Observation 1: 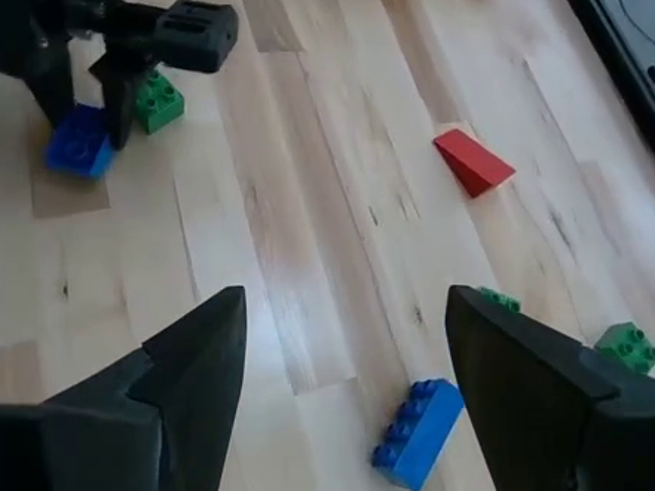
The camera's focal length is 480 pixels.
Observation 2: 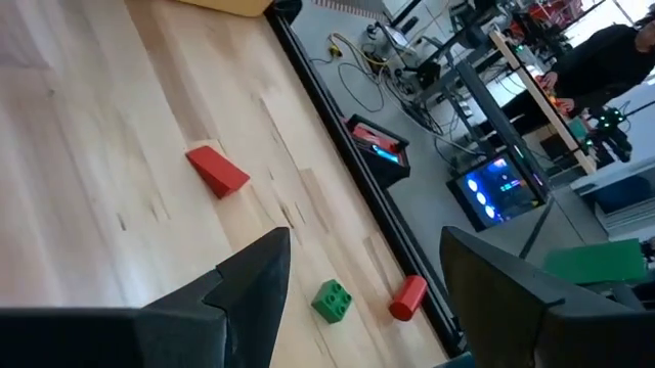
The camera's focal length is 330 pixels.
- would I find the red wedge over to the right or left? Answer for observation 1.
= right
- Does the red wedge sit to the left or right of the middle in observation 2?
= left
